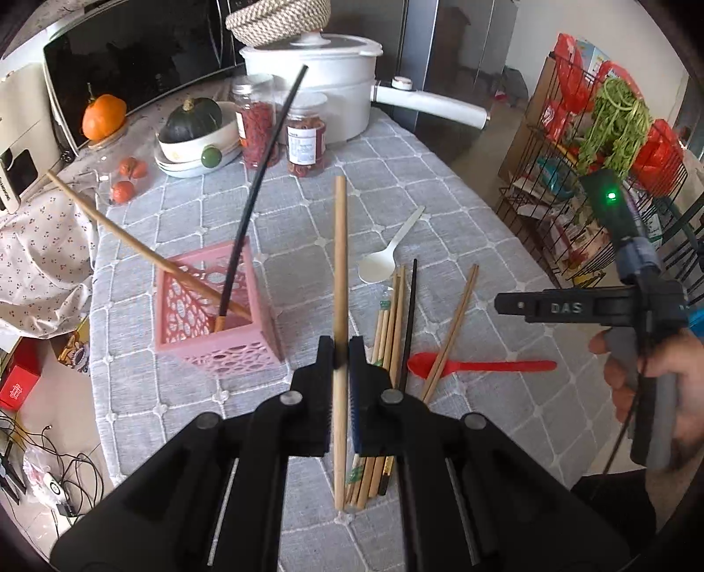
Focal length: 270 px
The actual distance between pixel (413, 306) and pixel (375, 470) is close to 164 mm.
The actual distance between pixel (313, 128) and pixel (152, 204) is close to 276 mm.
The actual distance between pixel (375, 317) and pixel (480, 228) is close to 207 mm.
Of pixel (375, 470) and pixel (413, 306), the one in front from the camera's view is pixel (375, 470).
Relative to the camera, pixel (152, 204) sits at a depth of 342 mm.
The distance from the camera to pixel (480, 228) exceeds that to pixel (375, 317) by 72 mm.
From the viewpoint of this photo, pixel (195, 236) is 311 mm away.
